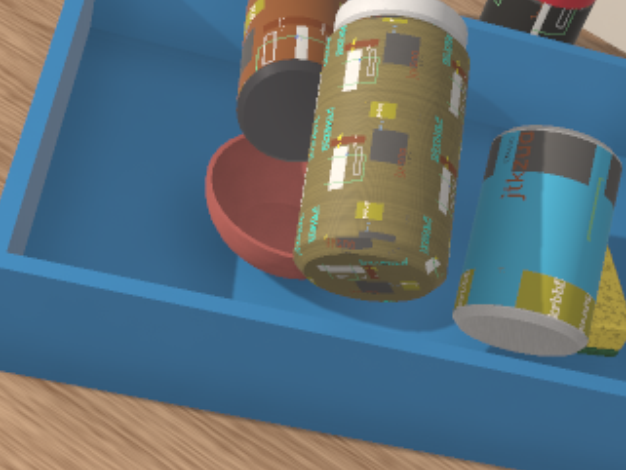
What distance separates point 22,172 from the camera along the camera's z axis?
64.4 cm

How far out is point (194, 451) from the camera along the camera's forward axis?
2.112 feet

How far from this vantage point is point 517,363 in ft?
2.09

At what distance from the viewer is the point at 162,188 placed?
76.6cm

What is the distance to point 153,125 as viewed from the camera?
31.61 inches

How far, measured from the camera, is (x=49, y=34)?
33.28 inches

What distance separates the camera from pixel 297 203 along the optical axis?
30.62 inches
